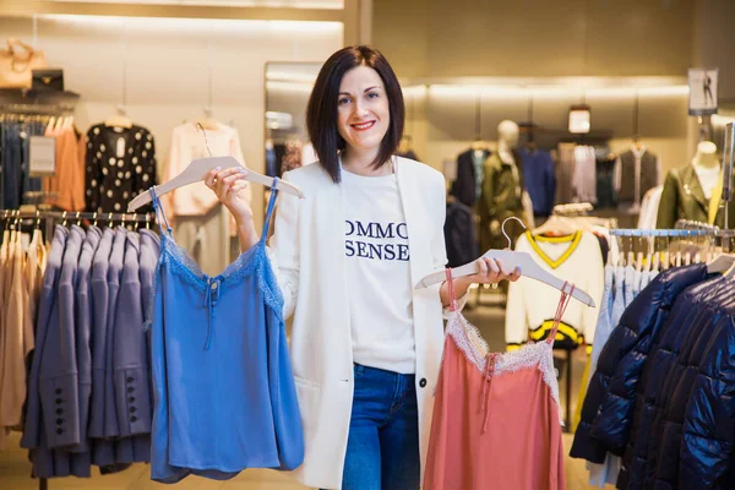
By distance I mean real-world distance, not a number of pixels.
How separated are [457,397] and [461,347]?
0.39 feet

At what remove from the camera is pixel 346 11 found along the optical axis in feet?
19.3

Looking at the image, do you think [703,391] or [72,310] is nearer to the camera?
[703,391]

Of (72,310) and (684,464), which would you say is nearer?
(684,464)

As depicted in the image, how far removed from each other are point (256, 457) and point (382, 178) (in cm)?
73

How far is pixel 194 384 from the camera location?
6.68ft

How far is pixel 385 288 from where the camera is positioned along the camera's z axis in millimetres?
2137

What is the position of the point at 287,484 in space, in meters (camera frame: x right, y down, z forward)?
(-0.39, 1.16, 4.32)

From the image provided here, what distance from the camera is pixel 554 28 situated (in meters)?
8.66

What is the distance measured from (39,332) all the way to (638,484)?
2.13 m

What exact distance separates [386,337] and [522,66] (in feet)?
23.0

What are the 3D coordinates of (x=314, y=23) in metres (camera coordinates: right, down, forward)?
(-0.36, -1.49, 6.00)

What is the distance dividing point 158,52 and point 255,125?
2.74 ft

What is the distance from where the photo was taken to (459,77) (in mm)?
8656

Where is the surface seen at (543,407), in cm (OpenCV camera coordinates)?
(42, 38, 211)

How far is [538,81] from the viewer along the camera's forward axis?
8.56 m

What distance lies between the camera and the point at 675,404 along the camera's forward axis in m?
2.50

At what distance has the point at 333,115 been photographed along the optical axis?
213cm

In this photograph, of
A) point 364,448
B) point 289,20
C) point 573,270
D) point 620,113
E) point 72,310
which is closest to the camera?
point 364,448

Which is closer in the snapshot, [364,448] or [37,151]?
[364,448]

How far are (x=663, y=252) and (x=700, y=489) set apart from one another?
141 cm

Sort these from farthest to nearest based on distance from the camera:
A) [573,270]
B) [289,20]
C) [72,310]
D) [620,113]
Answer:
[620,113]
[289,20]
[573,270]
[72,310]

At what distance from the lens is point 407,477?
2.19m
